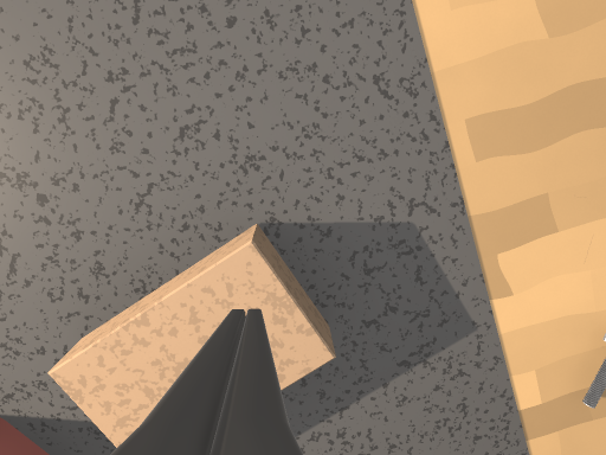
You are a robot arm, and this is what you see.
**Question:** How far does the box at [182, 325] lie from the point of view of this shot?
**Answer:** approx. 0.162 m

**Question:** the camera and pixel [171, 313] more than 0.4 m apart? (yes/no)
**Answer:** no

**Question:** Please determine how far apart the bolt at [597, 386] and pixel [95, 49] are.
**Answer:** approx. 0.279 m

**Question:** distance the box at [182, 325] and pixel [109, 142]
**Answer:** approx. 0.084 m

**Question:** Depth of the bolt at [597, 386] from the viewer?
**Answer:** approx. 0.203 m

**Question:** Pixel [66, 300] vs pixel [285, 308]: is the first one nearer the camera? (yes/no)
**Answer:** no

**Question:** What's the camera depth reading for pixel [109, 142]?
**Answer:** approx. 0.174 m

**Question:** Please tell me the depth of pixel [194, 174] as seen from the camera.
**Answer:** approx. 0.179 m

